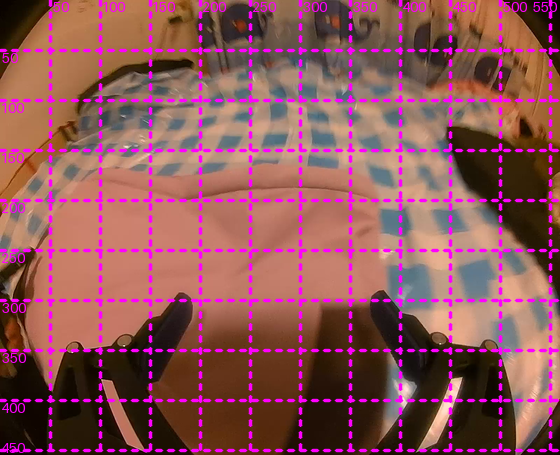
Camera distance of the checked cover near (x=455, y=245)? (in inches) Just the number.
9.3

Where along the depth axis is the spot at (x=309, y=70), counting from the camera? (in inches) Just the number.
19.9

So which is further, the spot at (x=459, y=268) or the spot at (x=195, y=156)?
spot at (x=195, y=156)

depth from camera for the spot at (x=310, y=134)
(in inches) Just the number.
17.7

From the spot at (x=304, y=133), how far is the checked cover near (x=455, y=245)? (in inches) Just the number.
15.1

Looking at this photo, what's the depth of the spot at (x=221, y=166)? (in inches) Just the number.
16.2

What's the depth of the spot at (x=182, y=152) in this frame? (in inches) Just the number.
18.3

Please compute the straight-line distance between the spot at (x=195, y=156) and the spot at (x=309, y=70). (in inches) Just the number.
16.7

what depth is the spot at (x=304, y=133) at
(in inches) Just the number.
17.9

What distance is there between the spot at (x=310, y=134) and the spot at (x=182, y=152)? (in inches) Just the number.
12.2

